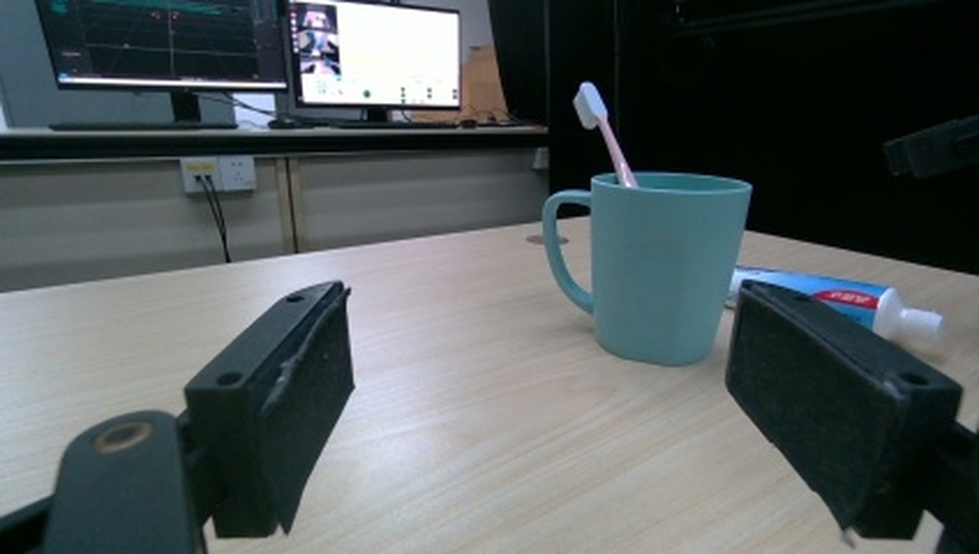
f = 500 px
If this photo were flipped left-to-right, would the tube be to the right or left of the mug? left
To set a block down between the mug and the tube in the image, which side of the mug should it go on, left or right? right
